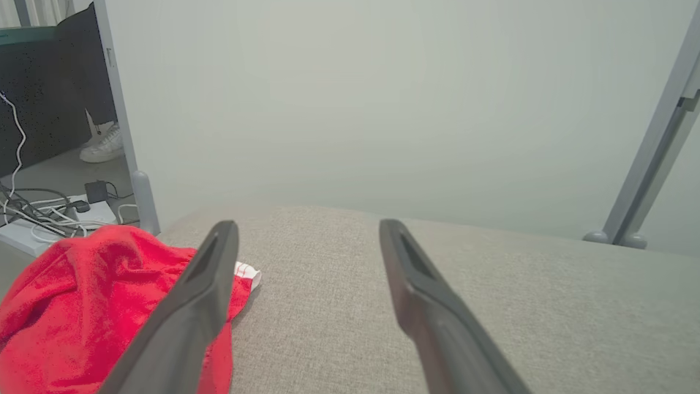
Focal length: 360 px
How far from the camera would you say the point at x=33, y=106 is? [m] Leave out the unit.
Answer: 1.215
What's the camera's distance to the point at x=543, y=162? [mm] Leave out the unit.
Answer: 658
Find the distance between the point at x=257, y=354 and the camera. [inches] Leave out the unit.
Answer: 9.3
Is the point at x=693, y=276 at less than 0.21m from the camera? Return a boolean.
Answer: False
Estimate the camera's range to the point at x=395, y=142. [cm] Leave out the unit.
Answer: 67.8
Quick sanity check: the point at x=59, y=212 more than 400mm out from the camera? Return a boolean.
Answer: True
